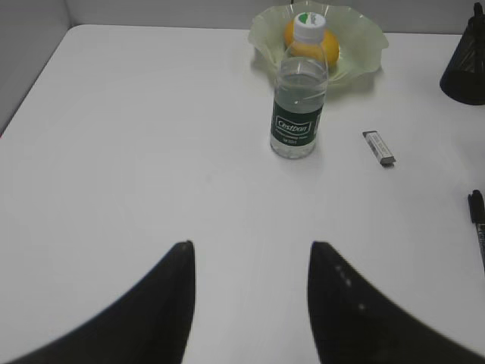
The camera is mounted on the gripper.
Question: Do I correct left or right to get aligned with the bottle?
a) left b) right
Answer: b) right

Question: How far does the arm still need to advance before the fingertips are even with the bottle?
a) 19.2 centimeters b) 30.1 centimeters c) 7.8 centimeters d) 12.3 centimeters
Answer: b) 30.1 centimeters

